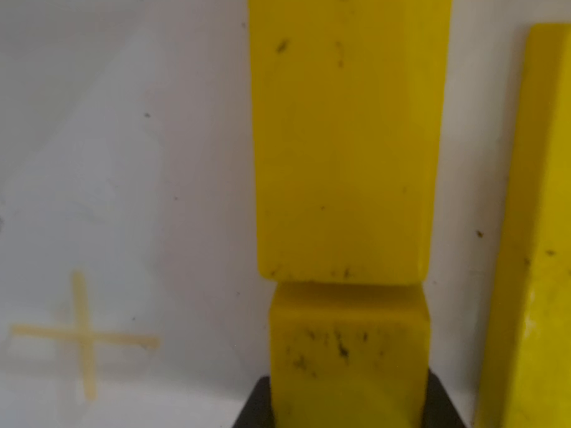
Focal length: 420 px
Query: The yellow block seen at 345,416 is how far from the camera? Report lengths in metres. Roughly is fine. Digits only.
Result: 0.08
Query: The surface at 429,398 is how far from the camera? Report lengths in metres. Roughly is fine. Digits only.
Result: 0.08
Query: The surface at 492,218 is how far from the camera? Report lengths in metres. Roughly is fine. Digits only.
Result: 0.08
